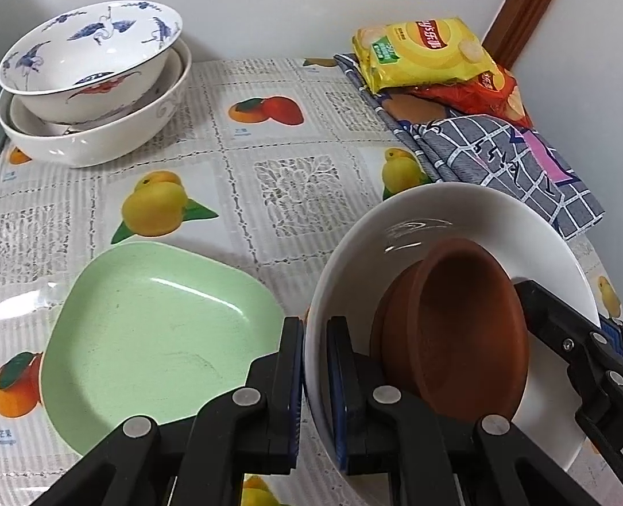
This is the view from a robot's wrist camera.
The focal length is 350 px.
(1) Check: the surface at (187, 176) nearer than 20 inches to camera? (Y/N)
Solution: Y
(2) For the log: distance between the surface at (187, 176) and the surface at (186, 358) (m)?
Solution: 0.157 meters
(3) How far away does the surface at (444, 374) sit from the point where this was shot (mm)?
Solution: 120 millimeters
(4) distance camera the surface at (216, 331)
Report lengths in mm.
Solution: 218 millimeters
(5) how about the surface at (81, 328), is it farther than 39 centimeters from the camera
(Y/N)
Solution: N
